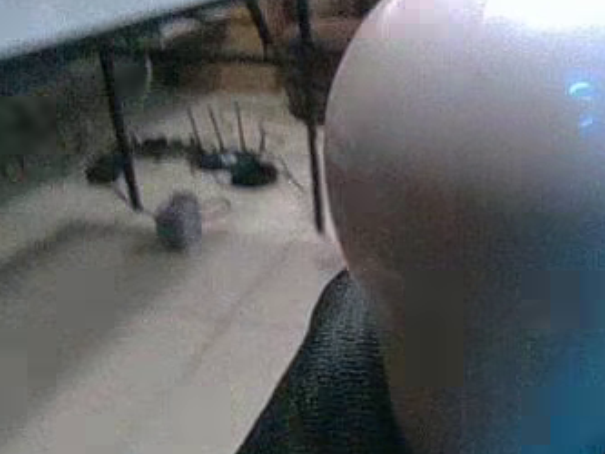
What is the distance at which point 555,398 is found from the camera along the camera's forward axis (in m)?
0.05

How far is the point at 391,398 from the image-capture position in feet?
0.20

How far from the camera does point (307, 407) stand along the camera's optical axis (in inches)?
2.45

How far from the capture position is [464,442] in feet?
0.18

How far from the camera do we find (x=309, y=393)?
63mm

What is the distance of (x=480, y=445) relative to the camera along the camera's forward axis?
0.179ft

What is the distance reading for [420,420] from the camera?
0.06 metres

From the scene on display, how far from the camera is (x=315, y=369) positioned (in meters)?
0.07

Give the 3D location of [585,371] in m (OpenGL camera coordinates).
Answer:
(0.021, -0.011, -0.052)

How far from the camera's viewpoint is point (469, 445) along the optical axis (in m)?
0.06
